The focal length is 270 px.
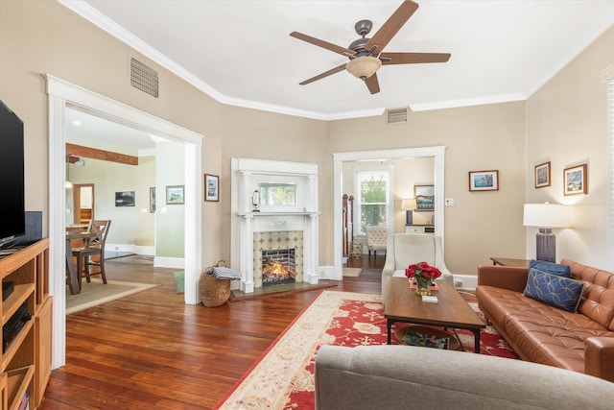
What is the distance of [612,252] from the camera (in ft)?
7.98

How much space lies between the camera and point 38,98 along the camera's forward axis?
2.06 m

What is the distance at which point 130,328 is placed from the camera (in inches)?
116

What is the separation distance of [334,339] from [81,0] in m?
3.65

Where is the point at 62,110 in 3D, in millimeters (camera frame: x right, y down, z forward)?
(-1956, -753, 2199)

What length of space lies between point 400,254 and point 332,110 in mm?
2660

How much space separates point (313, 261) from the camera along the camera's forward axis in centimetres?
464

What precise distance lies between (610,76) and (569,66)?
31.8 inches

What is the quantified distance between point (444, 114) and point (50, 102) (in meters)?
4.84

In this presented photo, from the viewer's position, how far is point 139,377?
6.85 feet

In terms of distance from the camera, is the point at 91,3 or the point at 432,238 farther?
the point at 432,238

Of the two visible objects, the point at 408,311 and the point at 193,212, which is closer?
the point at 408,311

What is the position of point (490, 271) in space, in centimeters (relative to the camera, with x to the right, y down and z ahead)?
(195, 70, 291)

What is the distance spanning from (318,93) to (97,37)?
2597 mm

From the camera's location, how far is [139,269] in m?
5.79

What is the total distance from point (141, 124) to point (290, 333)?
8.66ft

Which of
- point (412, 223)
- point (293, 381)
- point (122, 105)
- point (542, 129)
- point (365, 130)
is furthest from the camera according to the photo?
point (412, 223)

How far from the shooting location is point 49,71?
6.95 ft

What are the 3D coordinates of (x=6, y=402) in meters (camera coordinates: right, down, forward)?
(-1.36, 0.90, 1.25)

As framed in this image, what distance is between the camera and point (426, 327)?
257cm

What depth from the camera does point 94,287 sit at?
4.42 metres

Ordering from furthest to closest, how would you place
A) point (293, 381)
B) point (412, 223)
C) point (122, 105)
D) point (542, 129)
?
point (412, 223) → point (542, 129) → point (122, 105) → point (293, 381)

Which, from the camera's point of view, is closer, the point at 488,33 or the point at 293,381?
the point at 293,381
